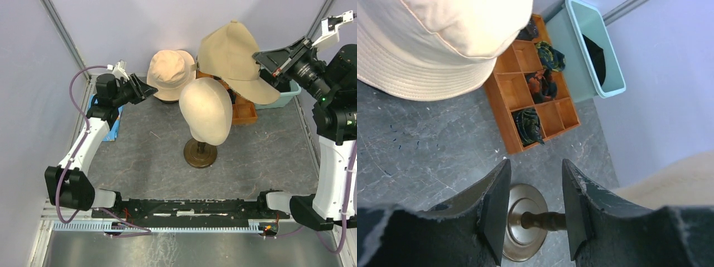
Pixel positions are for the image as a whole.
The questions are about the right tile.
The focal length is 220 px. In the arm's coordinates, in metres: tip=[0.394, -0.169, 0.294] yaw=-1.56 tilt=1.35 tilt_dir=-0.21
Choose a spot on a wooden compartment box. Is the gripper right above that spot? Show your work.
Wooden compartment box: pixel (527, 94)
Where the gripper would land: (412, 194)
Gap right in the image: about 0.197 m
Gap up in the image: about 0.241 m
Image right, in the arm's axes = (cos(yaw), sin(yaw)) = (cos(-1.56), sin(-1.56)) = (0.011, -1.000)
Image up, in the arm's axes = (-sin(yaw), cos(yaw)) = (1.000, 0.011)
Move = gap right * image right + gap up * image up = 0.197 * (0.011, -1.000) + 0.241 * (1.000, 0.011) = (0.243, -0.194) m
New position = tip + move = (0.394, -0.169) + (0.243, -0.194) = (0.637, -0.363) m
Length of the move = sqrt(0.243^2 + (-0.194)^2) = 0.311 m
Lined up (within 0.02 m)? 0.311 >= 0.02, so no
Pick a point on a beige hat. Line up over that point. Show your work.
Beige hat: pixel (430, 45)
Where the gripper would land: (412, 194)
Gap right in the image: about -0.061 m, ignoring height (the point only appears right of the landing spot because of the viewpoint)
Gap up in the image: about 0.124 m
Image right, in the arm's axes = (cos(yaw), sin(yaw)) = (cos(-1.56), sin(-1.56)) = (0.011, -1.000)
Image up, in the arm's axes = (-sin(yaw), cos(yaw)) = (1.000, 0.011)
Move = gap right * image right + gap up * image up = -0.061 * (0.011, -1.000) + 0.124 * (1.000, 0.011) = (0.123, 0.062) m
New position = tip + move = (0.394, -0.169) + (0.123, 0.062) = (0.517, -0.107) m
Length of the move = sqrt(0.123^2 + 0.062^2) = 0.138 m
Lined up already (within 0.02 m)? 0.138 >= 0.02, so no
